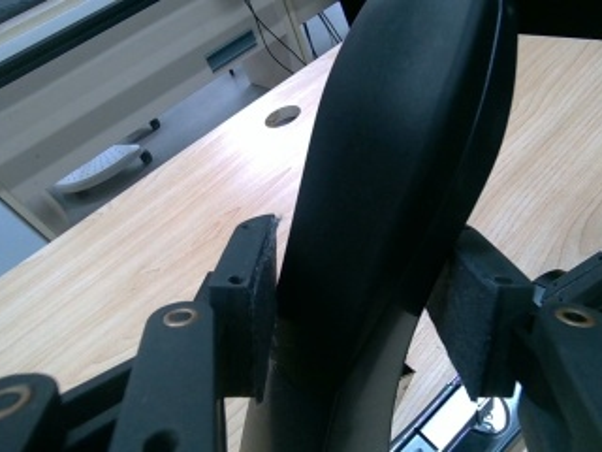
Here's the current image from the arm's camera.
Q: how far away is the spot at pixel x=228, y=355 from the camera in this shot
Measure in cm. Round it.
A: approximately 7 cm
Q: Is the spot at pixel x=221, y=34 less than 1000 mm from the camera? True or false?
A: false
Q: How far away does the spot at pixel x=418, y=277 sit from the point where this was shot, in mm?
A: approximately 79 mm
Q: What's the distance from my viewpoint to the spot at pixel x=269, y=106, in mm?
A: approximately 568 mm
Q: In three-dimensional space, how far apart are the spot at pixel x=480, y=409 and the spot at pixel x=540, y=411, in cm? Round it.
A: approximately 16 cm
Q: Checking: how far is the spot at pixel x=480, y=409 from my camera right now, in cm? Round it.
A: approximately 20 cm
